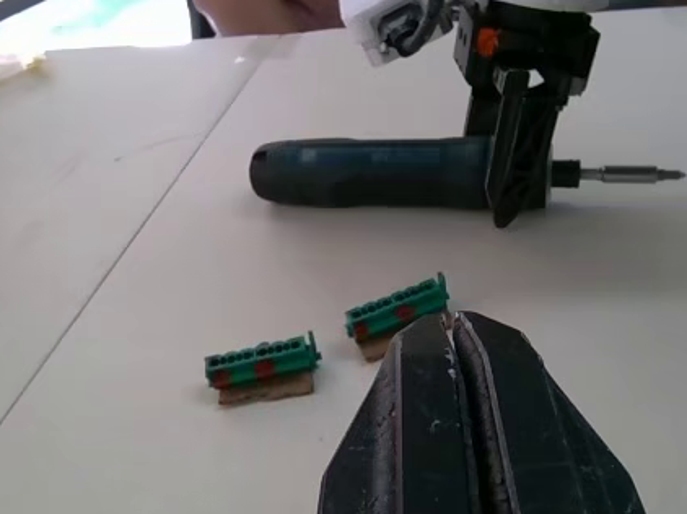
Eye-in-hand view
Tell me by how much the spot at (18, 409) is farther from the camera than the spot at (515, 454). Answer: 24.1 cm
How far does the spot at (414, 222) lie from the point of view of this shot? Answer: 35.9 cm
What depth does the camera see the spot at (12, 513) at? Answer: 25.8 cm
